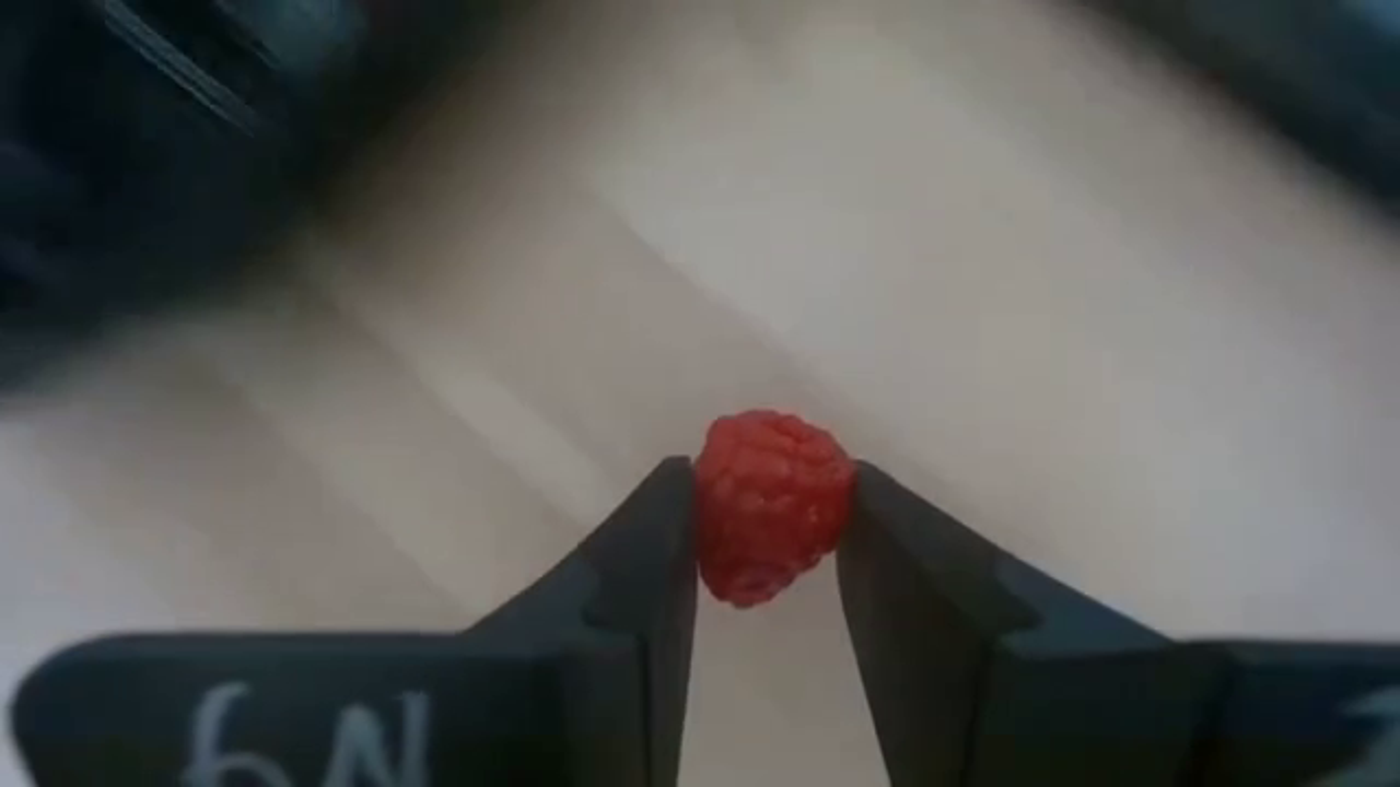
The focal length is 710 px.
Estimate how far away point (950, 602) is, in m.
0.066
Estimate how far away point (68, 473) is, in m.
0.170
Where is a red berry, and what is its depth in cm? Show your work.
Position in the image: (775, 468)
Opposite edges: (774, 412), (774, 593)
Size in the image = 593 − 412 = 181 px
Physical size ≈ 2.4 cm
Depth = focal length × physical size / size in the image = 710 × 2.4 / 181 = 9.4 cm
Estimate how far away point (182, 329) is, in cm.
16.9
